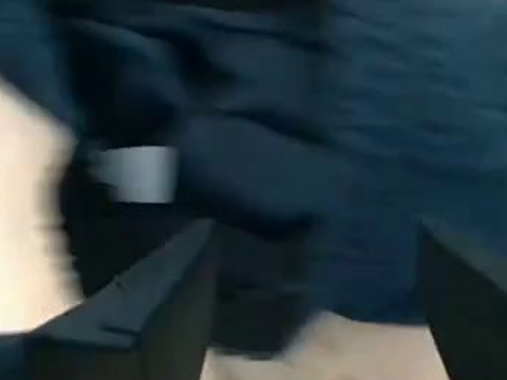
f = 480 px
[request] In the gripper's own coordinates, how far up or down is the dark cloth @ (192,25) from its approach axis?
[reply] Up by 0.036 m
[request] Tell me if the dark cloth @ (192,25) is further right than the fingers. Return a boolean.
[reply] False
